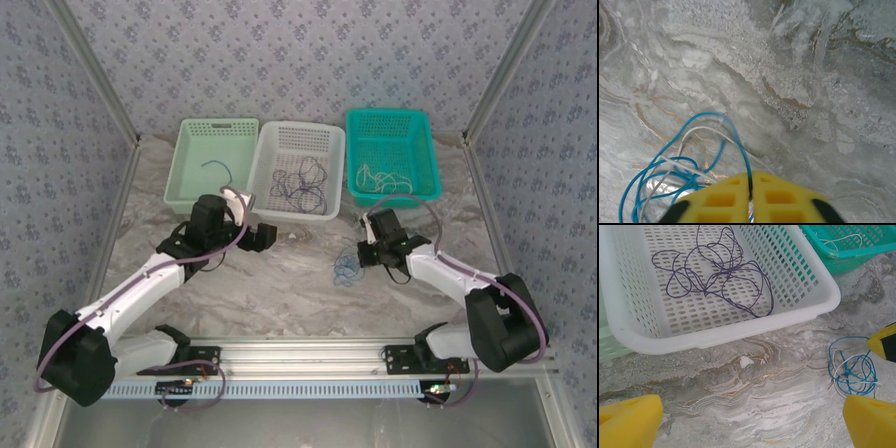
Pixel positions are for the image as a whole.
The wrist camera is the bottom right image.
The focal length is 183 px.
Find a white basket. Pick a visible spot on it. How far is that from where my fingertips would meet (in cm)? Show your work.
Where the fingertips would meet: at (752, 405), depth ≈ 9.3 cm
White basket: at (738, 329), depth ≈ 17.5 cm
Ahead = object depth - fingertip depth = 17.5 - 9.3 = 8.2 cm
Right of the fingertips ≈ -1.2 cm
Down from the fingertips ≈ -4.2 cm
Distance = √(ahead² + right² + down²) = √(8.2² + (-1.2)² + (-4.2)²) = 9.3 cm
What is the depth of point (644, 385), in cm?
22.6
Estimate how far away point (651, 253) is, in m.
0.310
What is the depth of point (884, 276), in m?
0.501
